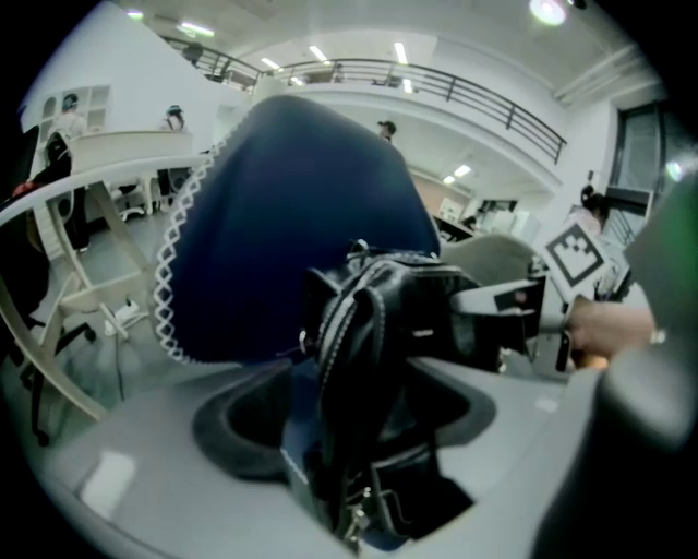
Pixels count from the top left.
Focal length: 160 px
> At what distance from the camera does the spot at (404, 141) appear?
329.5 cm
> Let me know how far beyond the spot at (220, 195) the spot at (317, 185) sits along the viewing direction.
6.4 cm
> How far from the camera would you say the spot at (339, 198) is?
17.9 cm
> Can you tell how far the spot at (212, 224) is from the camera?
9.2 cm
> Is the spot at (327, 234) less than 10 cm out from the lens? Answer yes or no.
No
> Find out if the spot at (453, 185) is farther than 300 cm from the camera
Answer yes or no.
Yes
